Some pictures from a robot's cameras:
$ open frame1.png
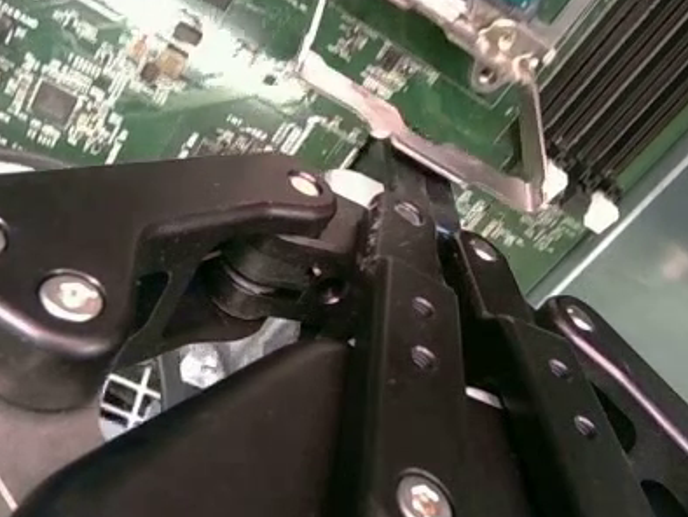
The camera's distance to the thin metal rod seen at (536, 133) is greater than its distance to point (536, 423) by 10.5cm.
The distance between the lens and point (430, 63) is 19.2cm.
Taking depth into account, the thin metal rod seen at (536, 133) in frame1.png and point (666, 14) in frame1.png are 4.7cm apart.
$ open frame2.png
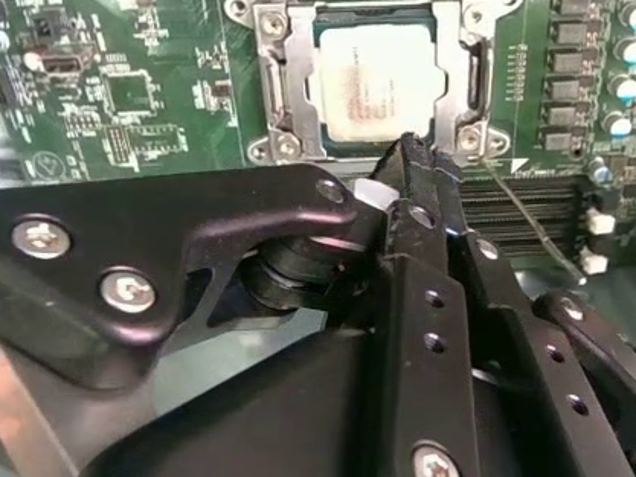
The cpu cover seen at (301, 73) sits 21.3cm from the camera.
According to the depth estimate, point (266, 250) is 10.7cm from the camera.
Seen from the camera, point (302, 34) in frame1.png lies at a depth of 18.6cm.
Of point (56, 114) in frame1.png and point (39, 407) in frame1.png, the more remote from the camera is point (56, 114) in frame1.png.
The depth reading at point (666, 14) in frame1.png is 18.3cm.
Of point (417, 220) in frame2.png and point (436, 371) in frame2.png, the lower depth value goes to point (436, 371) in frame2.png.
